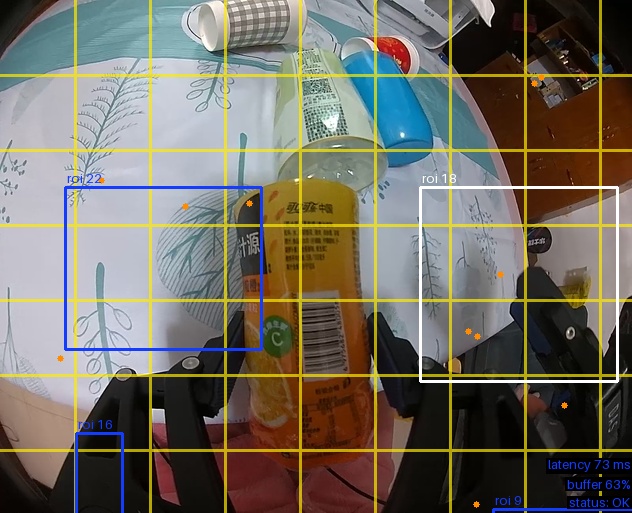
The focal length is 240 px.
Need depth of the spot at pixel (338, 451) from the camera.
About 7.7 centimeters
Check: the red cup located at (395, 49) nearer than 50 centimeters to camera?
Yes
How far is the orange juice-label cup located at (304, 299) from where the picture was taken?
About 9.2 centimeters
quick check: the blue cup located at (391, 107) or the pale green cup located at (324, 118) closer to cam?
The pale green cup
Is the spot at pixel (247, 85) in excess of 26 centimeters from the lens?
No
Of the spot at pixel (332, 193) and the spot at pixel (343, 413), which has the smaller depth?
The spot at pixel (343, 413)
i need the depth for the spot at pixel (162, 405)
About 6.2 centimeters
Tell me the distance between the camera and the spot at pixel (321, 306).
About 9.3 centimeters
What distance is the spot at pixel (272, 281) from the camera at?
About 9.5 centimeters
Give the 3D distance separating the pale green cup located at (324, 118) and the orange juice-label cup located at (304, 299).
About 9.6 centimeters
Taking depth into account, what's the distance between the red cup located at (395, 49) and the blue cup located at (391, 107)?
About 13.7 centimeters
